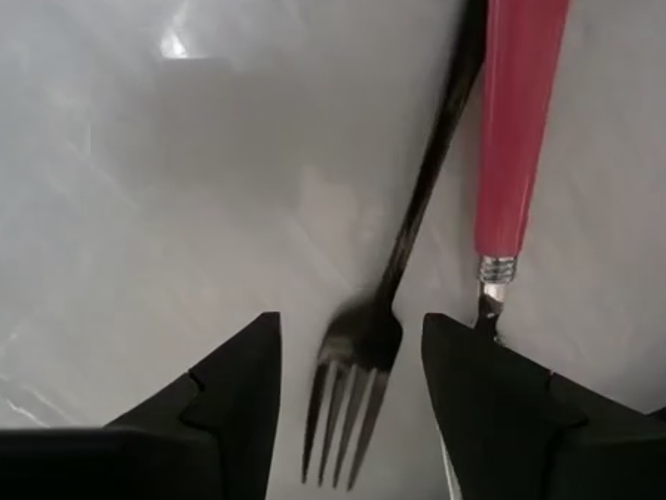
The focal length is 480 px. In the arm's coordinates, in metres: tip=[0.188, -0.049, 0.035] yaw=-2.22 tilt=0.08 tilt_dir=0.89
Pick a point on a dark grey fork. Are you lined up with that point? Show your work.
Dark grey fork: at (352, 377)
Going straight down, the gripper lands at: (353, 235)
Error right in the image ≈ 0.002 m
Error up in the image ≈ -0.066 m
Image right, in the arm's axes = (cos(yaw), sin(yaw)) = (cos(-2.22), sin(-2.22)) = (-0.605, -0.797)
Image up, in the arm's axes = (-sin(yaw), cos(yaw)) = (0.797, -0.605)
Move = error right · image right + error up · image up = 0.002 · (-0.605, -0.797) + (-0.066) · (0.797, -0.605) = (-0.054, 0.038) m
Goal = tip + move = (0.188, -0.049) + (-0.054, 0.038) = (0.134, -0.011) m
Distance to move = √((-0.054)² + 0.038²) = 0.066 m
Lined up (within 0.02 m)? 0.066 ≥ 0.02, so no
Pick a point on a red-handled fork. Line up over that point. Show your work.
Red-handled fork: at (519, 113)
Going straight down, the gripper lands at: (353, 235)
Error right in the image ≈ 0.050 m
Error up in the image ≈ 0.045 m
Image right, in the arm's axes = (cos(yaw), sin(yaw)) = (cos(-2.22), sin(-2.22)) = (-0.605, -0.797)
Image up, in the arm's axes = (-sin(yaw), cos(yaw)) = (0.797, -0.605)
Move = error right · image right + error up · image up = 0.050 · (-0.605, -0.797) + 0.045 · (0.797, -0.605) = (0.006, -0.067) m
Goal = tip + move = (0.188, -0.049) + (0.006, -0.067) = (0.194, -0.116) m
Distance to move = √(0.006² + (-0.067)²) = 0.067 m
Lined up before moving (within 0.02 m)? 0.067 ≥ 0.02, so no
